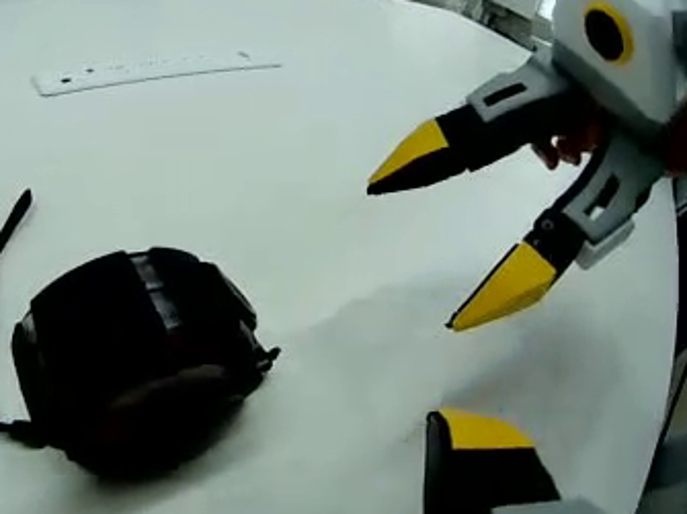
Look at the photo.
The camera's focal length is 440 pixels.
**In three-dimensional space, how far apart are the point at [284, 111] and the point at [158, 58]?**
17.1 cm

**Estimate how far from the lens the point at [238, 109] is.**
38.0 cm

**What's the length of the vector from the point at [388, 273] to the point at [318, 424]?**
11.9 cm

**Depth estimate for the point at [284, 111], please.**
40.2 cm

